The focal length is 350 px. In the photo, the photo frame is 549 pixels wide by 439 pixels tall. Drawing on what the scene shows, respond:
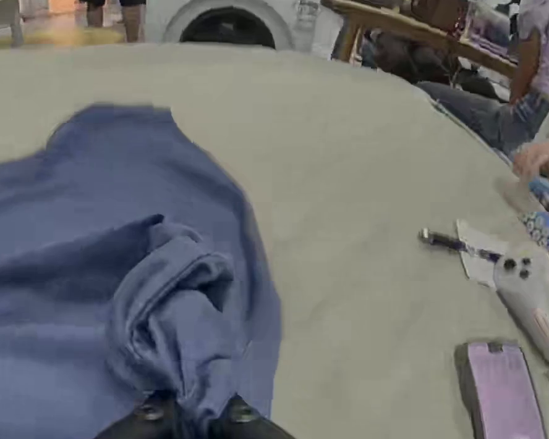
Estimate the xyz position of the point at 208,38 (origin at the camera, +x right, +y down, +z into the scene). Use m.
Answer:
(-0.208, -0.650, 1.142)

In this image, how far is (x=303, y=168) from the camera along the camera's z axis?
41.1 cm

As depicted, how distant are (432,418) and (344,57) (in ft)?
4.227

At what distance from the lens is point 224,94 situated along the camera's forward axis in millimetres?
557

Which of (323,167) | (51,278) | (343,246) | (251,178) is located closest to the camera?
(51,278)

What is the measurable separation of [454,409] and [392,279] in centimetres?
12.3

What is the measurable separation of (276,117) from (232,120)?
0.075 m

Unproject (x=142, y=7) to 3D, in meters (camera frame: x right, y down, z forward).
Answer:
(-0.856, -1.550, 2.110)

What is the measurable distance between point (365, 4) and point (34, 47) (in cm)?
111.5

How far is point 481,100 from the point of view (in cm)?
108.3

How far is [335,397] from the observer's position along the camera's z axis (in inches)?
8.18

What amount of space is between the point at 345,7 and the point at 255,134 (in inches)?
36.65

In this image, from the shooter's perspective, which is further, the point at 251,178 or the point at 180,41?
the point at 180,41

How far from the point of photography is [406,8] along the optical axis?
50.50 inches

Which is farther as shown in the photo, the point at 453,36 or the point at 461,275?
the point at 453,36

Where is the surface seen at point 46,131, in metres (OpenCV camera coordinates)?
(-0.282, -0.118, 0.371)

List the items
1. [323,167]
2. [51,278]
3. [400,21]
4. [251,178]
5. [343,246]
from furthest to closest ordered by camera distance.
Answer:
1. [400,21]
2. [323,167]
3. [251,178]
4. [343,246]
5. [51,278]

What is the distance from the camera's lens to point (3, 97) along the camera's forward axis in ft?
1.443

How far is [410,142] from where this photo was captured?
56.7cm

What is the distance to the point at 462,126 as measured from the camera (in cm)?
75.9

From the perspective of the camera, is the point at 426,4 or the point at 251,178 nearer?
the point at 251,178

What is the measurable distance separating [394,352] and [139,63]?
27.36 inches

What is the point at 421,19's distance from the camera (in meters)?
1.148
